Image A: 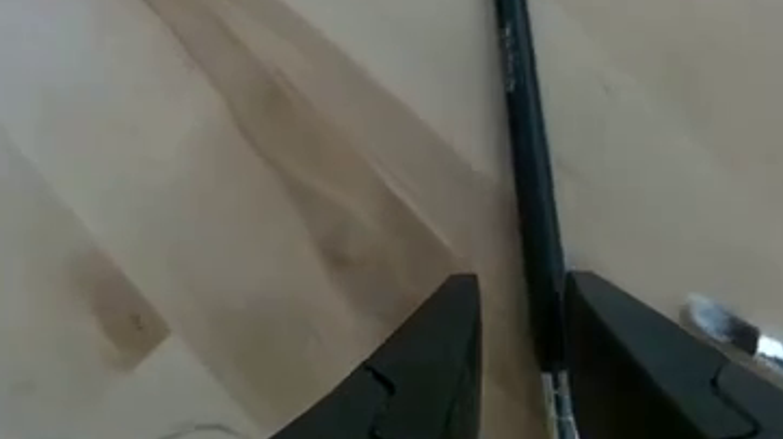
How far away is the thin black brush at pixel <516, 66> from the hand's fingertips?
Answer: The fingertips are 2 inches from the thin black brush at pixel <516, 66>.
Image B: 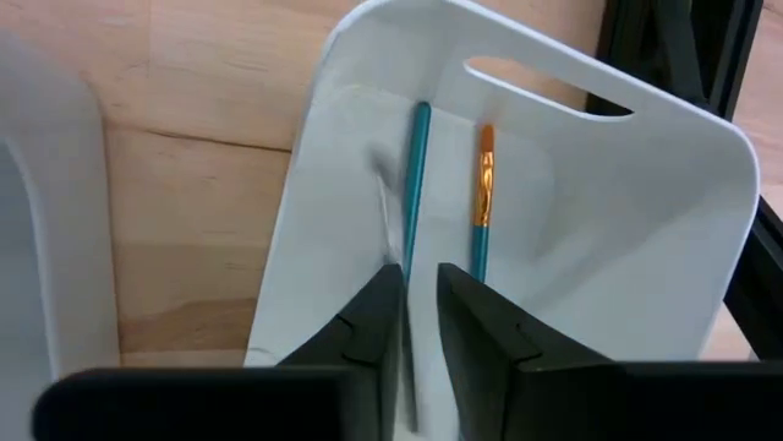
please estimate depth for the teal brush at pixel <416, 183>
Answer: I'd estimate 6 inches.
